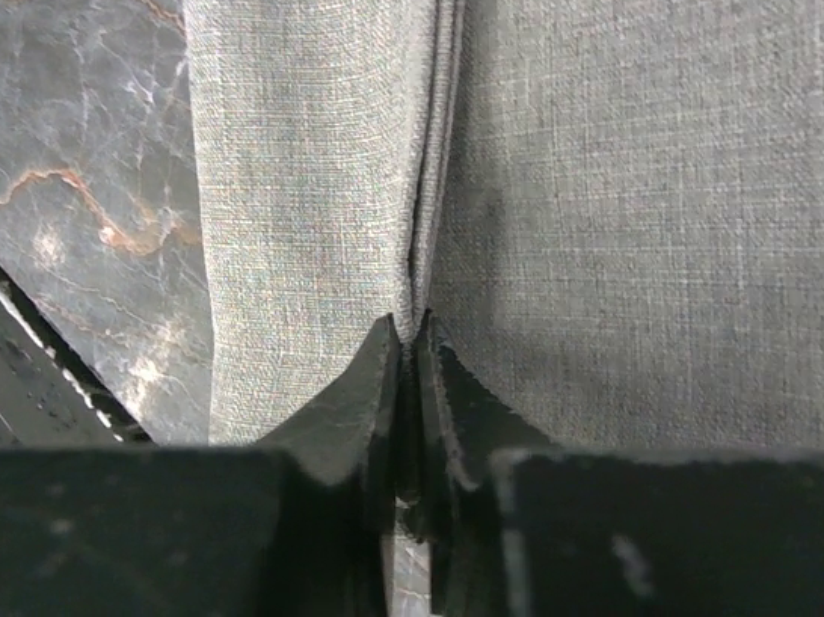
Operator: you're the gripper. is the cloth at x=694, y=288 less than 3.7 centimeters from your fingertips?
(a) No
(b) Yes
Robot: a
